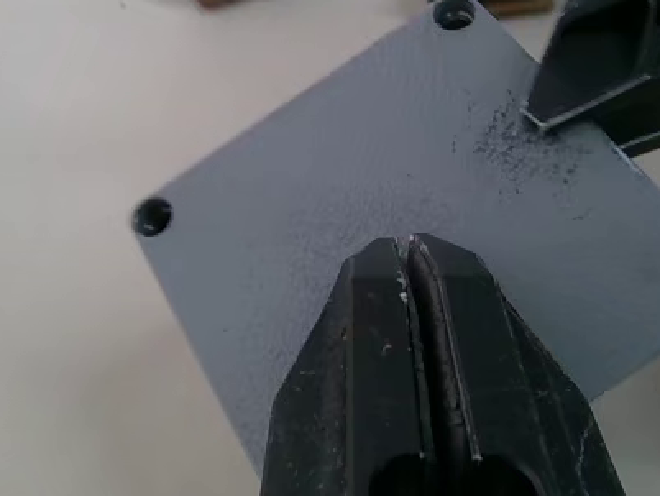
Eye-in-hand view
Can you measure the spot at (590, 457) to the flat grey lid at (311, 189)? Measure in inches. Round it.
The distance is about 3 inches.
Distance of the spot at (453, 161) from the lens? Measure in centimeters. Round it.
Looks like 11 centimeters.
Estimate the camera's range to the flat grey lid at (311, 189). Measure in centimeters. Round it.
That's 12 centimeters.
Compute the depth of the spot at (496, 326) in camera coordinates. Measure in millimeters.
I'd say 70 millimeters.
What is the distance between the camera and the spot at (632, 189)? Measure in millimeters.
102 millimeters or so.
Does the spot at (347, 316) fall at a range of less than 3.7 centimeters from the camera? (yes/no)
no
